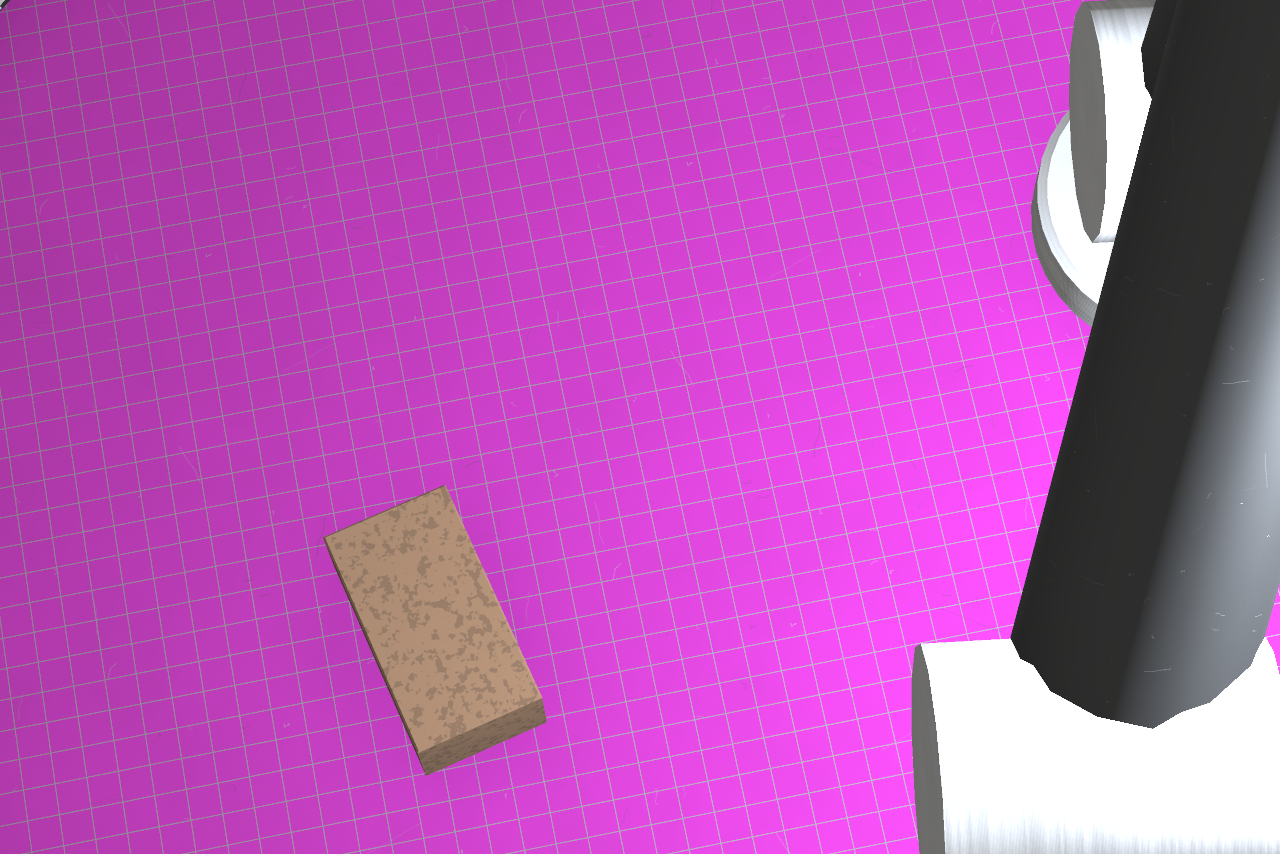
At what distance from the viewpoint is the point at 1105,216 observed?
4.113ft

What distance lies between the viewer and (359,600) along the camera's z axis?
129.2cm

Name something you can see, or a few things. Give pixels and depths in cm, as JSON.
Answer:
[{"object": "box", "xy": [436, 629], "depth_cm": 128.7}]

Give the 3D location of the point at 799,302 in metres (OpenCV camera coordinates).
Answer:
(0.072, -0.056, 1.381)

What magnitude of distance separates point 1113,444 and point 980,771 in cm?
10.8

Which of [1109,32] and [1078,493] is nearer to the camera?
[1078,493]

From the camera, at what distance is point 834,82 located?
1.416 metres

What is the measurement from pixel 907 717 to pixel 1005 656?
35.3 centimetres

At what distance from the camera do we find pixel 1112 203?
1.246 meters

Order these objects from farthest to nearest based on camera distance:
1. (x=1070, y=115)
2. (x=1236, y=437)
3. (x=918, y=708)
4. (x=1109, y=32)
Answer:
(x=1070, y=115) > (x=1109, y=32) > (x=918, y=708) > (x=1236, y=437)

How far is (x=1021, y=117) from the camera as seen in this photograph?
1.409 metres

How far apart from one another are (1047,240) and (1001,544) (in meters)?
0.136

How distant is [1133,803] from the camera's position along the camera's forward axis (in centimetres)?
93.7

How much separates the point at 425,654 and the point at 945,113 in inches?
14.02

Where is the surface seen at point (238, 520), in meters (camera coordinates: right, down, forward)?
(-0.177, 0.041, 1.351)

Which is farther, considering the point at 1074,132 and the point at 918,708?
the point at 1074,132

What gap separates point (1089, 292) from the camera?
134.5cm

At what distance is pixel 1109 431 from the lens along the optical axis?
0.940 meters
